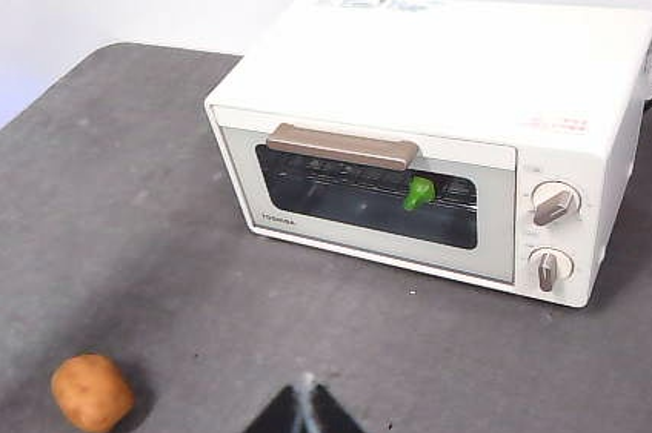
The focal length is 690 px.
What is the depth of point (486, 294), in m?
0.689
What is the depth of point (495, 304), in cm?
67.8
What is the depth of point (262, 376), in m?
0.668
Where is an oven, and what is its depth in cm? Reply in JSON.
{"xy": [434, 131], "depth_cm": 55.6}
